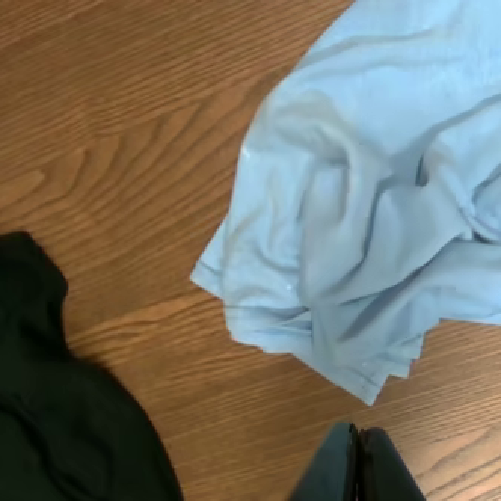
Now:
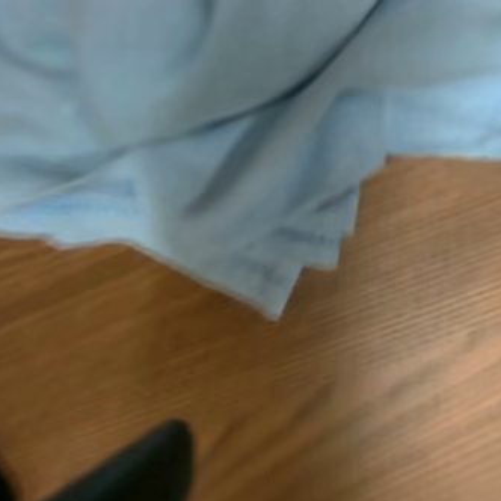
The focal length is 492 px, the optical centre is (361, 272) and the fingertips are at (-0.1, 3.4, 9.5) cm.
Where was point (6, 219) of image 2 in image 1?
[243, 336]
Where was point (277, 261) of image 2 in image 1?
[375, 371]
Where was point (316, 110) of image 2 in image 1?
[407, 296]
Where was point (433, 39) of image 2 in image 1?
[467, 265]
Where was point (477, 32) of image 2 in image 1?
[489, 263]
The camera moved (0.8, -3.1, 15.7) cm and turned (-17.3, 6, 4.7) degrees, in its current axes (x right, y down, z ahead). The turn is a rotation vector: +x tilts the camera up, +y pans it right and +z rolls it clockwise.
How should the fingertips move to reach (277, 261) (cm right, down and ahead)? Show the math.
Same point in image 1: (375, 371)
Lens distortion: small
With the camera's turn undone = (375, 371) rotated by (17.3, -6, -4.7) degrees = (325, 222)
Disparity in x = 325 − 277 = 48 px
Pixels from centre = 325 − 361 = -36 px
Depth = (focal length × move right − pixels from centre × move ahead) ÷ disparity = (492 × 0.8 − (-36) × 15.7) ÷ 48 = (393.6 − (-565.2)) ÷ 48 = 958.8 ÷ 48 = 20.0 cm
Right of the camera = (x − centre x) × depth ÷ focal length = (277 − 361) × 20.0 ÷ 492 = -3.4 cm
Down from the camera = (y − centre y) × depth ÷ focal length = (261 − 272) × 20.0 ÷ 492 = -0.4 cm
Offset = (right, down, depth) − fingertips = (-3.4, -0.4, 20.0) − (-0.1, 3.4, 9.5) = (-3.3, -3.8, 10.5) cm
Would the fingertips close on that exact spot? no
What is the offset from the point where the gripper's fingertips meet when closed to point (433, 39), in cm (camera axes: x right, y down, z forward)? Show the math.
Same point in image 1: (467, 265)
Lens distortion: small
With the camera's turn undone = (467, 265) rotated by (17.3, -6, -4.7) degrees = (411, 105)
Disparity in y = 105 − 39 = 66 px
Pixels from centre = 105 − 272 = -167 px
Depth = (focal length × move down − pixels from centre × move ahead) ÷ disparity = (492 × (-3.1) − (-167) × 15.7) ÷ 66 = (-1525.2 − (-2621.9)) ÷ 66 = 1096.7 ÷ 66 = 16.6 cm
Right of the camera = (x − centre x) × depth ÷ focal length = (433 − 361) × 16.6 ÷ 492 = 2.4 cm
Down from the camera = (y − centre y) × depth ÷ focal length = (39 − 272) × 16.6 ÷ 492 = -7.9 cm
Offset = (right, down, depth) − fingertips = (2.4, -7.9, 16.6) − (-0.1, 3.4, 9.5) = (2.5, -11.3, 7.1) cm
Would the fingertips close on that exact spot? no
